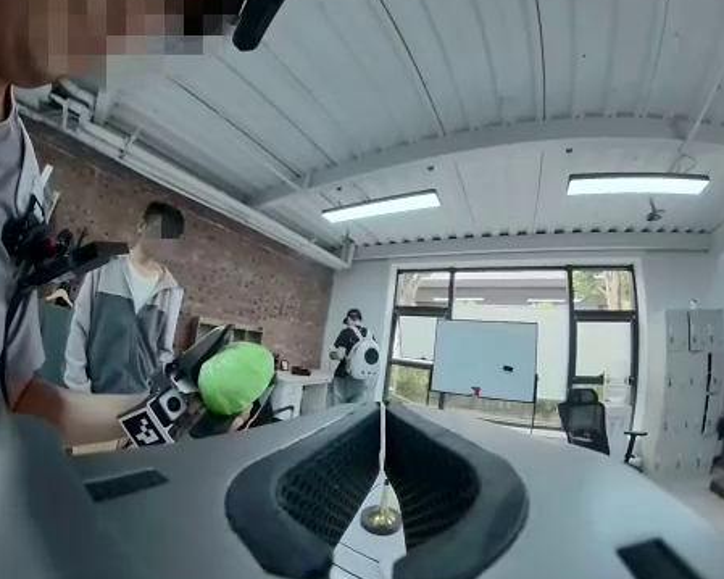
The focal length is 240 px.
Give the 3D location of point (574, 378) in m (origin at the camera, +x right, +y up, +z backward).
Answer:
(2.684, -1.152, -2.369)

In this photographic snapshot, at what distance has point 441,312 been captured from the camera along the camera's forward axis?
11.758 ft

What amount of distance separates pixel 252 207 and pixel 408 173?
1931 millimetres

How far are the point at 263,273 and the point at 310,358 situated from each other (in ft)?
5.28

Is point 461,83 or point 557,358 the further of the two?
point 557,358

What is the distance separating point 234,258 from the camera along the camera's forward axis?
2.84 meters

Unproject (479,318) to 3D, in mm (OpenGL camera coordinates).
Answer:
(1690, -425, -3272)

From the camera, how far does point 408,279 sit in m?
3.99

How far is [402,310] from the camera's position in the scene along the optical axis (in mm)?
3907

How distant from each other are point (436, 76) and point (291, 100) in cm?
101.6

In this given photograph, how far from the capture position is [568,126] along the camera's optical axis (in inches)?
43.35

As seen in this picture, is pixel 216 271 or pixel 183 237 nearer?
pixel 183 237

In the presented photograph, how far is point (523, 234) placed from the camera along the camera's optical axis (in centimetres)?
278.7

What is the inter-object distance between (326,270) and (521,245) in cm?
313.0

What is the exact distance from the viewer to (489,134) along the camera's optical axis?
1400mm

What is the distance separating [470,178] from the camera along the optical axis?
6.610 feet

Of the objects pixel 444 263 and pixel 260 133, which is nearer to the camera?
pixel 260 133

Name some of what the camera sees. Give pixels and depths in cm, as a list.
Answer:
- held vegetable [236, 376]: 25.7 cm
